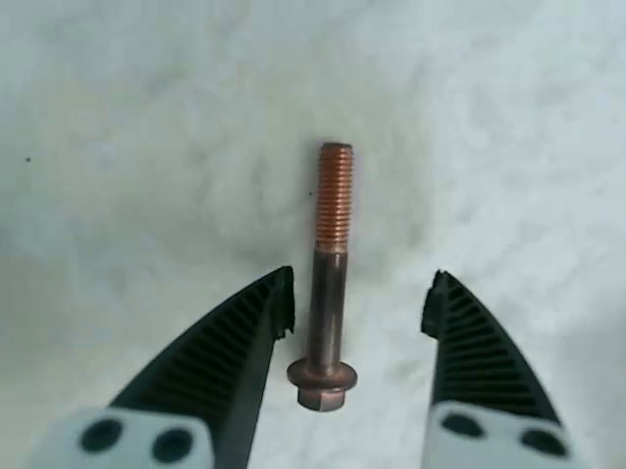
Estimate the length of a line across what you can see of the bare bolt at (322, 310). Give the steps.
True size ~ 7.8 cm
Edges: (322, 146), (322, 410)
Size in the image = 410 - 146 = 264 px
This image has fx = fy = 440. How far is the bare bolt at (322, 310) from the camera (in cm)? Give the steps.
Distance from the camera = focal length * true size / size in the image = 440 * 7.8 / 264 = 13.0 cm
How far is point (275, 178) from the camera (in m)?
0.130
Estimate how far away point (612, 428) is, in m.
0.157
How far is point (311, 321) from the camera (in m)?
0.133
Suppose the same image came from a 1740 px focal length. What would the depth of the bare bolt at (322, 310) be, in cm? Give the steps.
Distance from the camera = focal length * true size / size in the image = 1740 * 7.8 / 264 = 51.4 cm
